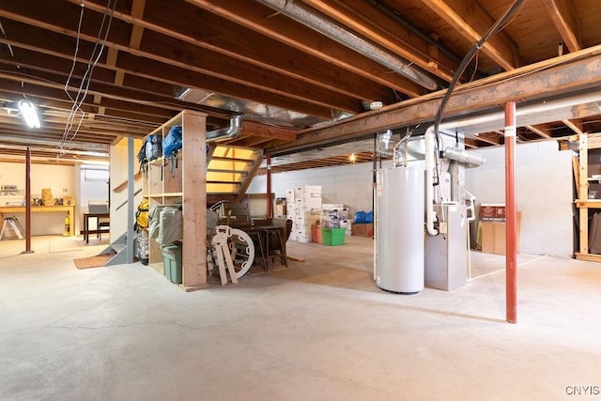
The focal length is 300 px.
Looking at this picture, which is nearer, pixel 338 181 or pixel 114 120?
pixel 114 120

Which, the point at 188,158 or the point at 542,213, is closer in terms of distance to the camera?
the point at 188,158

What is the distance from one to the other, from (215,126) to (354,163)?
210 inches

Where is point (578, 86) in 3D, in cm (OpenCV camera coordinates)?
(239, -97, 261)

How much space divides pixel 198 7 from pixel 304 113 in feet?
6.30

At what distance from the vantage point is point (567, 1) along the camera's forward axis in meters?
2.11

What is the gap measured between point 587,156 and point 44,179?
13.5 m

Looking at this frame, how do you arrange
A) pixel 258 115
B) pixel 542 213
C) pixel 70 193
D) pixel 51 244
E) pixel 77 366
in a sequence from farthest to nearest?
pixel 70 193, pixel 51 244, pixel 542 213, pixel 258 115, pixel 77 366

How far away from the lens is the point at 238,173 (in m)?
6.40

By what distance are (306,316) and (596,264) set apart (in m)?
5.36

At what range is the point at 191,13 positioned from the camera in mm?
2201

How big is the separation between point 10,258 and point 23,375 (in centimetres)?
520

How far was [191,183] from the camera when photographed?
3.74 metres

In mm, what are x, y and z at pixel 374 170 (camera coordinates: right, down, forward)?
(1025, -418, 4227)

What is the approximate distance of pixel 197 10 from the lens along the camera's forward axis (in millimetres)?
2223

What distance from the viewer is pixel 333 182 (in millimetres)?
10008

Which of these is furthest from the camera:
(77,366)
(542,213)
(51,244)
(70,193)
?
(70,193)

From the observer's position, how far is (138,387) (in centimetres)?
180

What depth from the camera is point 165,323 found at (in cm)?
273

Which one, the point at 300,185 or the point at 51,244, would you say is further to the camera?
the point at 300,185

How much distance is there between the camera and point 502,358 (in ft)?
6.95

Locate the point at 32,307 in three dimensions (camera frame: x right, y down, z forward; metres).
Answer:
(-2.74, 1.10, 3.11)

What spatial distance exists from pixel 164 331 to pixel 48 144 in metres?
5.34
